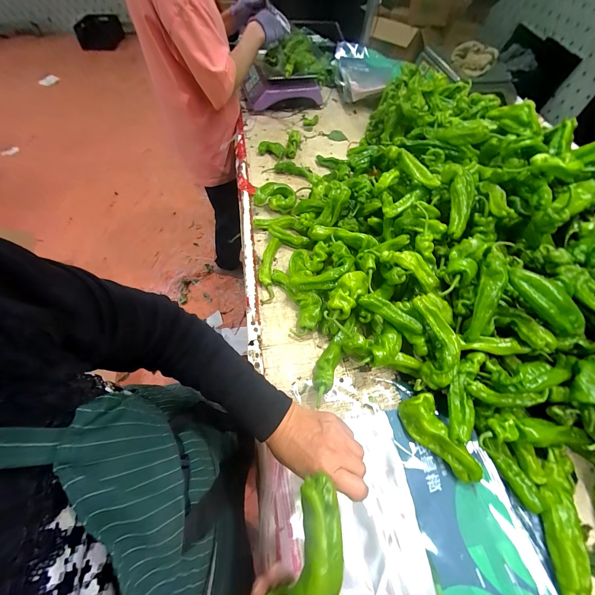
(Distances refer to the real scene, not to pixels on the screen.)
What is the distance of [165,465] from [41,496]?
11.5 cm

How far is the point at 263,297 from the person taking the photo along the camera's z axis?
58.2cm

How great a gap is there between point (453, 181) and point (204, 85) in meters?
0.732

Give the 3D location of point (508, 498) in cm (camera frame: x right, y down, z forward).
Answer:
(31.5, 30.0, 39.3)

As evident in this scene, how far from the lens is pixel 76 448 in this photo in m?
0.175

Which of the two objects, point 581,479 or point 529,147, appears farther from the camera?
point 529,147

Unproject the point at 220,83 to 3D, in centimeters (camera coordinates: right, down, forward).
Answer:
(-21.7, -60.0, 74.1)

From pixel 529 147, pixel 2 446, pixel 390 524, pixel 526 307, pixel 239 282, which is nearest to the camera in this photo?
pixel 2 446

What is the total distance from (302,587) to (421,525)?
0.760 feet

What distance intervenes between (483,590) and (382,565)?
12.9 centimetres

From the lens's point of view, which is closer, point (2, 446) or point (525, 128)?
point (2, 446)

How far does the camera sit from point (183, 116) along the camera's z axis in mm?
925

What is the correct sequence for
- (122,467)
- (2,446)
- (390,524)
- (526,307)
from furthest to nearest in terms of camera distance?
1. (526,307)
2. (390,524)
3. (122,467)
4. (2,446)

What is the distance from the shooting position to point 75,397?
0.177 metres

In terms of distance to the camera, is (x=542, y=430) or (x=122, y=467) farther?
(x=542, y=430)

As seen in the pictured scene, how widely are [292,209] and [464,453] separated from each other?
0.618 m

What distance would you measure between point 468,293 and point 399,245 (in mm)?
156

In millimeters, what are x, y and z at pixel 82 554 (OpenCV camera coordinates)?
(-142, 171, 175)

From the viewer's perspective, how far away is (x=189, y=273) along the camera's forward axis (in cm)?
148.1

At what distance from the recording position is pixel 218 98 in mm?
813

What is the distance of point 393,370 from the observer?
0.499m

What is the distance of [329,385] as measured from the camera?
439mm

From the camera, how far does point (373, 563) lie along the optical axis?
1.146 feet
